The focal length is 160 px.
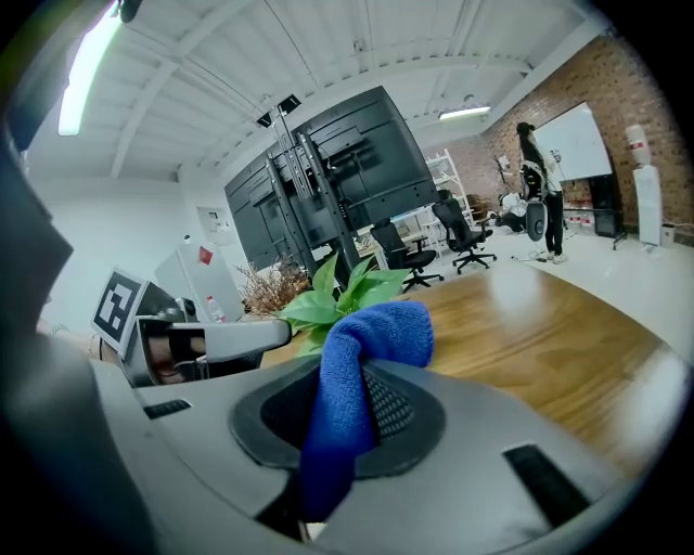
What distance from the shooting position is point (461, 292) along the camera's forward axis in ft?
1.221

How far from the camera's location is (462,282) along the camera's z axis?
1.350 feet

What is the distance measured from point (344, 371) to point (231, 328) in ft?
0.325

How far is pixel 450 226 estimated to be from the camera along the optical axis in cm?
187.8

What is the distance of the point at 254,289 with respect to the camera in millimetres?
483

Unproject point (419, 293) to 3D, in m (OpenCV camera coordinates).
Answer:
(0.228, 0.049, 0.471)

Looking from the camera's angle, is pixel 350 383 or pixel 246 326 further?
pixel 246 326

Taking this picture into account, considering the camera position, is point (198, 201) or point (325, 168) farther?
point (198, 201)

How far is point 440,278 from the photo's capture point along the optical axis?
204.7 cm

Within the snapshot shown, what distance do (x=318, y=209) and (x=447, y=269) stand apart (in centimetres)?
225.0

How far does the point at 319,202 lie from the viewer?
73.0cm

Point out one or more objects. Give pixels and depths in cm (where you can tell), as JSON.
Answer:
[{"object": "cloth", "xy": [339, 385], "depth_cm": 8.1}, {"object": "plant", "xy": [347, 293]}]

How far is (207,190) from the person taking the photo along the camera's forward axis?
1.730 meters

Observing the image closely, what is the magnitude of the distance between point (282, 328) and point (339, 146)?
75.2cm

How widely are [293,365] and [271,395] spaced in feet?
0.094

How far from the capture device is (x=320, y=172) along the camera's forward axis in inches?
23.94

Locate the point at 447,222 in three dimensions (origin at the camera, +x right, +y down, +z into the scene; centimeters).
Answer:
(137.2, -72.5, 191.0)

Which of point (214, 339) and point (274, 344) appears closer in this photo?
point (214, 339)
